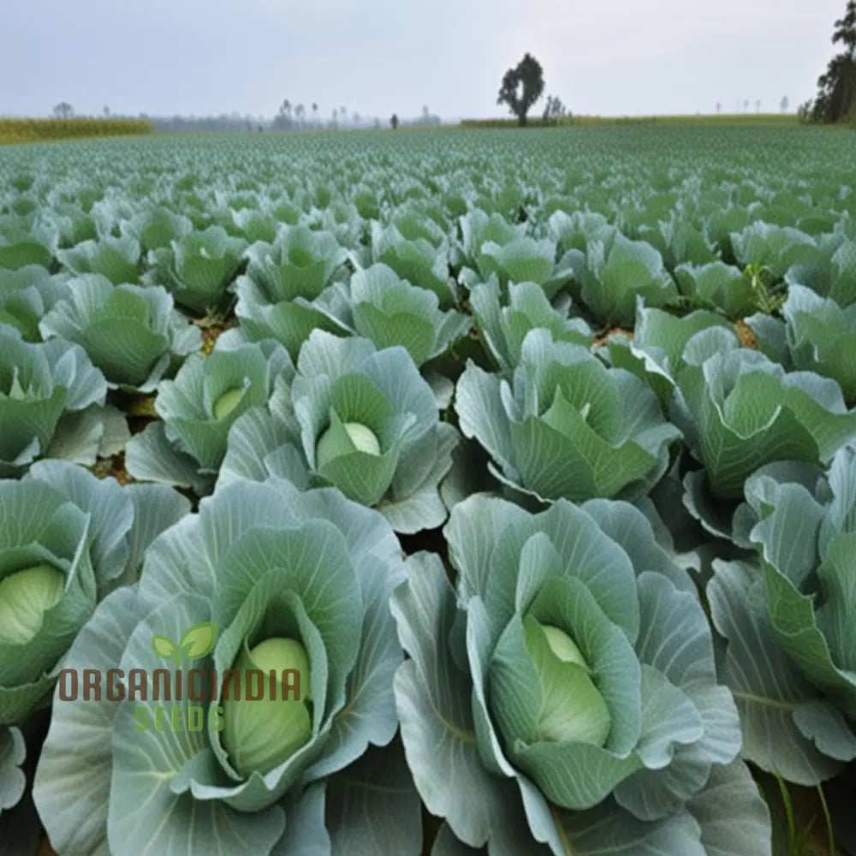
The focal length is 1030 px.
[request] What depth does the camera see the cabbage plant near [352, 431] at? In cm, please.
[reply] The depth is 180.2 centimeters.
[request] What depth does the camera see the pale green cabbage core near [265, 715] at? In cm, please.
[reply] The depth is 126.5 centimeters.
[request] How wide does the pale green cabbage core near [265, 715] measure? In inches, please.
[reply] 4.4 inches or so.
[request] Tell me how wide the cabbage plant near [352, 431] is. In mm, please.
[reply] About 367 millimeters across.
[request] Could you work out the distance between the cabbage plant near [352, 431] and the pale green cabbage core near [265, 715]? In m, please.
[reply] About 0.643 meters apart.
